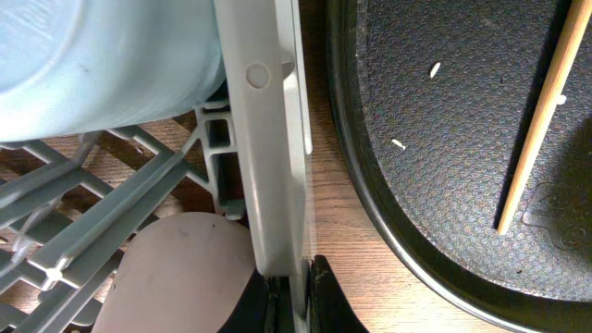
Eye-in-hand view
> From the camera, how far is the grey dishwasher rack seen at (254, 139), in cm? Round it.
6 cm
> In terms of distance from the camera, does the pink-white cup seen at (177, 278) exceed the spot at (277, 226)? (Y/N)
Y
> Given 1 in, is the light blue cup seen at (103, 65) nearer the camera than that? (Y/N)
N
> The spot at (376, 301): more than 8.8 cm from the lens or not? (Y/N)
Y
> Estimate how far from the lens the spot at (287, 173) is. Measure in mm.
61 mm
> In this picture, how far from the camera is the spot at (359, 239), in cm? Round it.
18 cm
